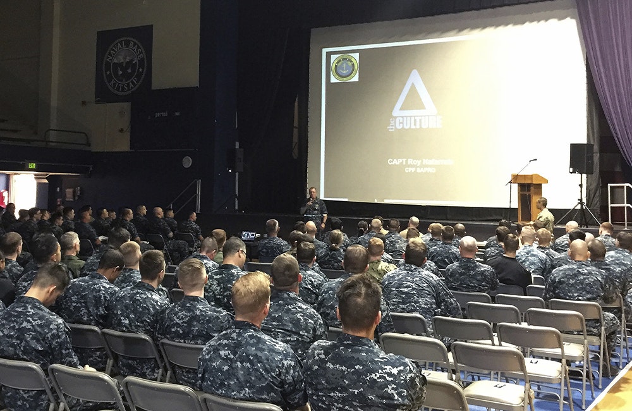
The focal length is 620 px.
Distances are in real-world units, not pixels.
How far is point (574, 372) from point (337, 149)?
911 centimetres

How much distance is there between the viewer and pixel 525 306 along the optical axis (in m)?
5.60

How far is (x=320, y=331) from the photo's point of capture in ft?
12.6

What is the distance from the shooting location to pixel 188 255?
10844 mm

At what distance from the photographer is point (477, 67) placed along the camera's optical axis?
12406mm

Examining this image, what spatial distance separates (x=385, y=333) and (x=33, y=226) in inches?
324

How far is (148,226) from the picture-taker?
1260cm

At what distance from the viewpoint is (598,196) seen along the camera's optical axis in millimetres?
11414

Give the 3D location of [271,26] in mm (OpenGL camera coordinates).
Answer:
(-1077, 4331, -14977)

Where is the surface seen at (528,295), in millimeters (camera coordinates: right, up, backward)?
(2140, -909, -6254)

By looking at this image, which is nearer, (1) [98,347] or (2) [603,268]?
(1) [98,347]

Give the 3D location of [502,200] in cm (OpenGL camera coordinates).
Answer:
(362, 10, -1206)

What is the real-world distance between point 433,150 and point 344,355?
34.4ft

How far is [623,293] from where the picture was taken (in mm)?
6168

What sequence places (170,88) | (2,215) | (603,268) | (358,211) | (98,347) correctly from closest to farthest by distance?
1. (98,347)
2. (603,268)
3. (2,215)
4. (358,211)
5. (170,88)

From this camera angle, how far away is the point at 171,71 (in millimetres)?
16750

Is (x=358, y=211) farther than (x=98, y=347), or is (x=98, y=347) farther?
(x=358, y=211)

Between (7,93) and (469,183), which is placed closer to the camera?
(469,183)

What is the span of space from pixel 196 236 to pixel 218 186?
10.6 feet

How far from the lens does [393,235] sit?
29.2ft

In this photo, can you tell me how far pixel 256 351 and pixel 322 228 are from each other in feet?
31.5

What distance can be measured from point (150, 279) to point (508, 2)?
386 inches

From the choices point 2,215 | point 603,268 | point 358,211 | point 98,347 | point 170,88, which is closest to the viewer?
point 98,347
